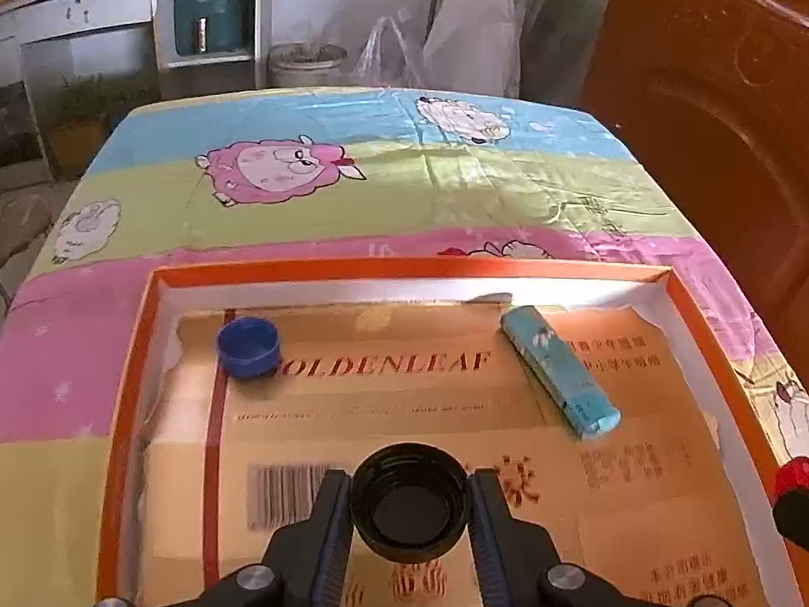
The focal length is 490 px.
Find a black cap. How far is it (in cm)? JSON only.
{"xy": [410, 503], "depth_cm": 11.6}
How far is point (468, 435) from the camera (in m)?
0.215
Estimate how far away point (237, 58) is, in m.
1.280
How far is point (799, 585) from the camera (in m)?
0.164
